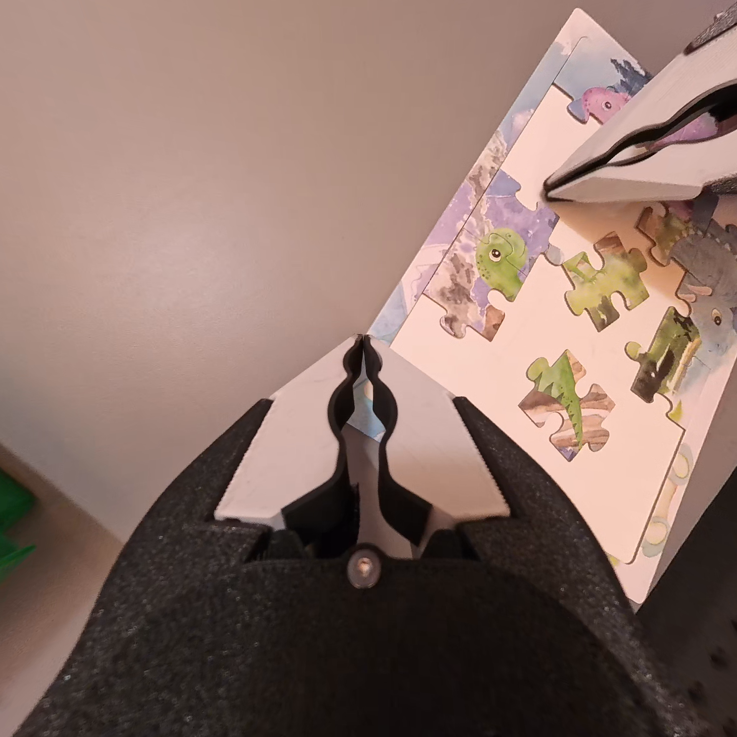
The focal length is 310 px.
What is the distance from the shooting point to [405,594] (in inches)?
1.91

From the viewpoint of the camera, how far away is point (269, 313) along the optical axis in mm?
150

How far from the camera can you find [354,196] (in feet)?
0.532

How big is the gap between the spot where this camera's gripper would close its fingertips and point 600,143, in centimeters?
15.3

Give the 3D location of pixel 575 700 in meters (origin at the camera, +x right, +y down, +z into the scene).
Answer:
(0.026, 0.042, 0.039)

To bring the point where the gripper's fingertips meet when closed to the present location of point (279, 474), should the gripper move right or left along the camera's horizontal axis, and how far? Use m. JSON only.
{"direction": "left", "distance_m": 0.021}

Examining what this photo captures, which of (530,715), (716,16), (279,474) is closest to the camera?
(530,715)

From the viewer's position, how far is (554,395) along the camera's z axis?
17.8 cm

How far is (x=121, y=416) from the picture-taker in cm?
13.4

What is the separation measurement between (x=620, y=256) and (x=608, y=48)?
5.55 inches

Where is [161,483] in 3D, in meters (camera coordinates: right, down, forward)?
(-0.091, 0.050, 0.135)

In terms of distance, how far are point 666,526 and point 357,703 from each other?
0.240 meters

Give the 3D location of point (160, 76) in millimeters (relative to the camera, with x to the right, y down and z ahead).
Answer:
(-99, -139, 147)

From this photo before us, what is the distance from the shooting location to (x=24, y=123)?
0.439 feet

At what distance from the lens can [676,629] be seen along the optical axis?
0.547ft

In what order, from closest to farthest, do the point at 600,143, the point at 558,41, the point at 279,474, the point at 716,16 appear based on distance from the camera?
the point at 279,474 < the point at 600,143 < the point at 558,41 < the point at 716,16

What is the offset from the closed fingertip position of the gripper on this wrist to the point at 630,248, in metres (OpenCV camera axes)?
(0.166, -0.061, 0.044)

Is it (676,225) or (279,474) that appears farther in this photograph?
(676,225)

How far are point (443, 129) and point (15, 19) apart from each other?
20.2cm

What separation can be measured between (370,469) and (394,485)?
87 millimetres

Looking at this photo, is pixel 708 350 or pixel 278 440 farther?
pixel 708 350

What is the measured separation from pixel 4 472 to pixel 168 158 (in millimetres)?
151

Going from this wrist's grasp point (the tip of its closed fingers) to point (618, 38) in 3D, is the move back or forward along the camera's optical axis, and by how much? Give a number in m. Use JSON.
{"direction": "forward", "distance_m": 0.053}

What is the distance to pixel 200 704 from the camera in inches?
1.52

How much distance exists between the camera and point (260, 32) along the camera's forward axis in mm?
158

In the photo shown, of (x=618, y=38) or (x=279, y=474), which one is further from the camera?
(x=618, y=38)
